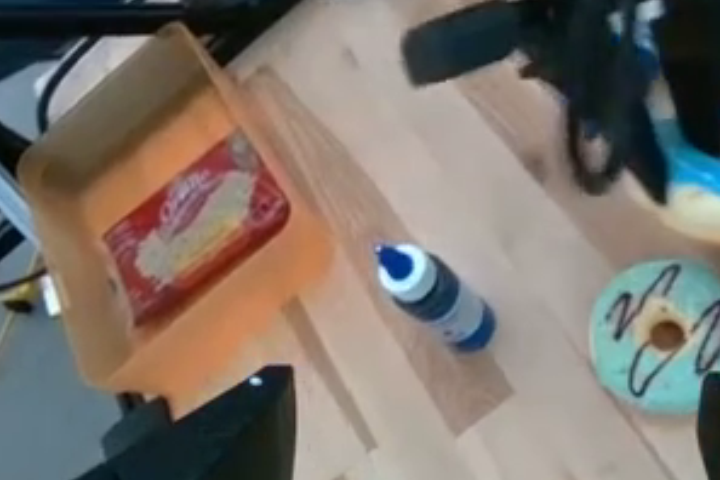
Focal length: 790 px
Query: width of the small blue-and-white bottle @ column 418, row 280? Report lengths in cm. Format: JSON
Result: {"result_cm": 3.1}
Query: Distance between the donut @ column 665, row 323 and the small blue-and-white bottle @ column 418, row 280 please
Report lengths in cm. Format: JSON
Result: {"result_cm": 13.4}
